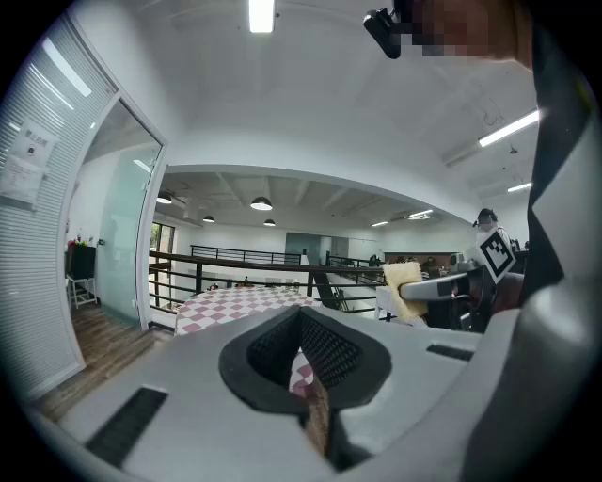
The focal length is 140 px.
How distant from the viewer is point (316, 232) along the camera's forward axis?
7283 millimetres

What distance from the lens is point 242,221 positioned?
677.0cm

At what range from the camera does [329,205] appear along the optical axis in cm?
623.0

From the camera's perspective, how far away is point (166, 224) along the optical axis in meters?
4.949

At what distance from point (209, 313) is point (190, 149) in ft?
6.904

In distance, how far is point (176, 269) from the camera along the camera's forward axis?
523.2 cm

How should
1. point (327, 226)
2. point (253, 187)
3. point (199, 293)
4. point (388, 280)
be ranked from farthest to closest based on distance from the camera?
point (327, 226) → point (253, 187) → point (199, 293) → point (388, 280)

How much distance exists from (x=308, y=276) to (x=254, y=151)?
5.775 feet

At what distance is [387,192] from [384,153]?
26.70 inches

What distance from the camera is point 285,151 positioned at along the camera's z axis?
1725 millimetres

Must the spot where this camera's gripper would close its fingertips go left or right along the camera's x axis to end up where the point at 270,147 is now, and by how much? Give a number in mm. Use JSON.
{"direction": "left", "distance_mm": 371}

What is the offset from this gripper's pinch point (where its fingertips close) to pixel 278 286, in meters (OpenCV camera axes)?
(-0.226, 0.519, 1.488)

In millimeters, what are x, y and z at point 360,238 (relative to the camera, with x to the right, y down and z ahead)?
(3487, 53, 7449)

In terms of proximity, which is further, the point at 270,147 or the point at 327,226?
the point at 327,226

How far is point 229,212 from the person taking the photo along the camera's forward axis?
21.793 feet

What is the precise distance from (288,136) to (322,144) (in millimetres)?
496

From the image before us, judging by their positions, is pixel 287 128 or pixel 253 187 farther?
pixel 253 187

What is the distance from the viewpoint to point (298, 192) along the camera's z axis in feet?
18.220

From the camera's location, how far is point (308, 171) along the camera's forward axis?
5.700ft

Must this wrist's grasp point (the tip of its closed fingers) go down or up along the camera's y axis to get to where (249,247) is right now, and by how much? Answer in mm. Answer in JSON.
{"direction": "down", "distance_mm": 430}

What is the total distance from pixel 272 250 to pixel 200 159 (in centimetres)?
591.7

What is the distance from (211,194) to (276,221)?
321.5 centimetres

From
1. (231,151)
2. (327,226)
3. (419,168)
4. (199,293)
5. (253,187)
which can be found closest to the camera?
(199,293)

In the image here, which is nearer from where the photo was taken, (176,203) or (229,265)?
(229,265)

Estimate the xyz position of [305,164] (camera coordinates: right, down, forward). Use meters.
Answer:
(0.101, -0.967, 1.744)

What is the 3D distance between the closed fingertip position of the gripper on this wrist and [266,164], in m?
1.883

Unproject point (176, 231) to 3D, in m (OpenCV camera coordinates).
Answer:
(-5.669, -0.306, 5.465)
